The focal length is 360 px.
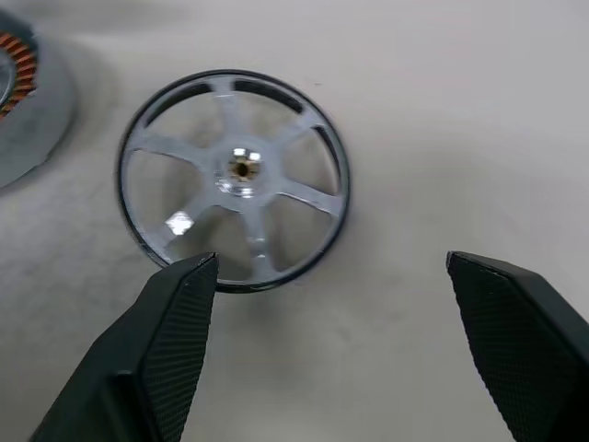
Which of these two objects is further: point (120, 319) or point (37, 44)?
point (37, 44)

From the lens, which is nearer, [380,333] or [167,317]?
[167,317]

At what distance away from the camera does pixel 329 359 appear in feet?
0.413

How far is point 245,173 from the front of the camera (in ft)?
0.475

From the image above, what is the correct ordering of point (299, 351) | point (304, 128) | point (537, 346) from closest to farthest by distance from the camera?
point (537, 346) → point (299, 351) → point (304, 128)

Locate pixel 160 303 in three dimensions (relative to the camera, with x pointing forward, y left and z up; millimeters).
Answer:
(68, 25, -15)

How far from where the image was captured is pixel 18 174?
143 mm

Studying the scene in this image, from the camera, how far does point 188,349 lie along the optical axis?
2.97 inches

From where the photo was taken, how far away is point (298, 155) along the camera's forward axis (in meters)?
0.154

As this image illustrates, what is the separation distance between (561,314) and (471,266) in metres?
0.026

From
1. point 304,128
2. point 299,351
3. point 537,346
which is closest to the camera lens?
point 537,346

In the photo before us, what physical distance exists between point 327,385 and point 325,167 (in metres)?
0.084

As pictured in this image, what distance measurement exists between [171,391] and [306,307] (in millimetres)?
73

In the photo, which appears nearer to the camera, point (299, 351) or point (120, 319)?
point (120, 319)

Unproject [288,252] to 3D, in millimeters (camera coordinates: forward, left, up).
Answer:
(140, 2, -11)

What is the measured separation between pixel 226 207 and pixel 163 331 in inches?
3.19

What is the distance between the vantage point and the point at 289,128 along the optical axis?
15.8 centimetres

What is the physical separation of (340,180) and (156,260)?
0.259 feet

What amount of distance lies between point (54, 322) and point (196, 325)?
8.7cm

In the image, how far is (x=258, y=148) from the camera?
14.9 centimetres

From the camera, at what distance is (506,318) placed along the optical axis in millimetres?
75

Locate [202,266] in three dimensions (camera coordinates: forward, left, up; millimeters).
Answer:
(88, 22, -10)

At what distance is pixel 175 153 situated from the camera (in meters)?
0.148
